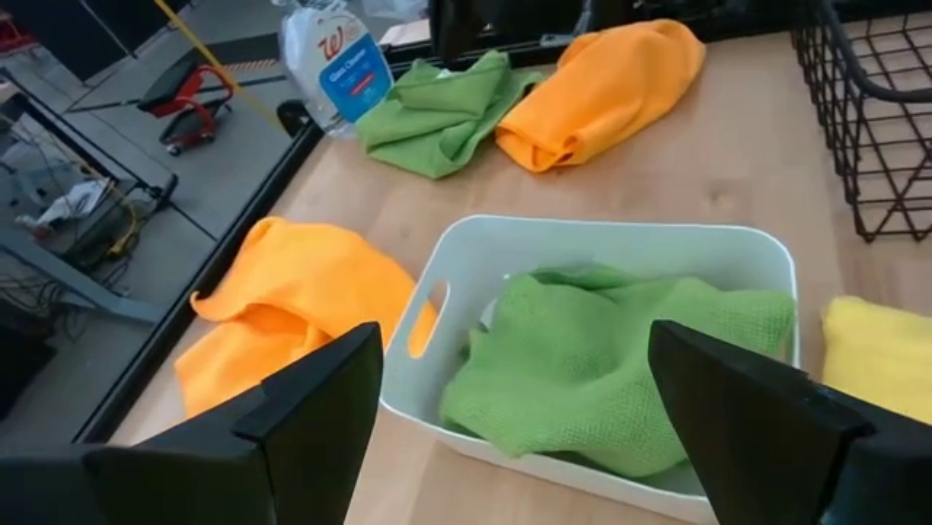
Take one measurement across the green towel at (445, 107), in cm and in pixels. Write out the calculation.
Real size ≈ 17.7 cm
Endpoints: (390, 164), (498, 53)
Apparent size = √((498 - 390)² + (164 - 53)²) = 155 px
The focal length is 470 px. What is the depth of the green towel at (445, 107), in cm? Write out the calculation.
Depth = focal length · real size / apparent size = 470 · 17.7 / 155 = 53.7 cm
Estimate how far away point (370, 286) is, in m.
0.37
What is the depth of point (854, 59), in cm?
23.6
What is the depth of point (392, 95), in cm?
56.0
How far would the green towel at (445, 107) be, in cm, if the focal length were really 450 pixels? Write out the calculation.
Depth = focal length · real size / apparent size = 450 · 17.7 / 155 = 51.4 cm
